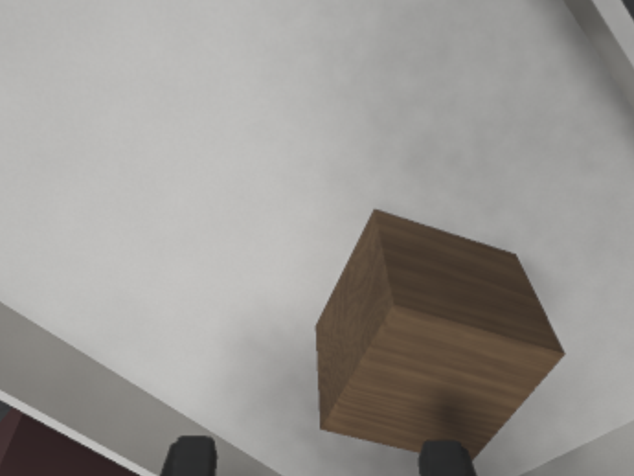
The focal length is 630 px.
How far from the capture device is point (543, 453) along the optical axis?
21.2cm

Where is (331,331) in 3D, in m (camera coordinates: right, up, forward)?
(0.004, -0.025, 0.160)

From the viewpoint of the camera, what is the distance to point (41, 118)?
0.143 meters

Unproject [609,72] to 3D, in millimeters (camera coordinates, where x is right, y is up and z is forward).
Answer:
(62, 34, 144)

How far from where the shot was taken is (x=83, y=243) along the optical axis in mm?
161

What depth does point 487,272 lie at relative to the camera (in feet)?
0.497

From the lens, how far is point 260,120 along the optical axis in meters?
0.146

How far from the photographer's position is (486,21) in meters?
0.137

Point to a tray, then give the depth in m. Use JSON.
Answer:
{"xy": [217, 144], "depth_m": 0.148}

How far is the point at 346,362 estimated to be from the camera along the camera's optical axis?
0.142 m

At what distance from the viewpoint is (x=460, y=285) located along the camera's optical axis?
142mm

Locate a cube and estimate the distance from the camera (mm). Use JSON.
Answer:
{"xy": [429, 339], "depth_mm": 129}
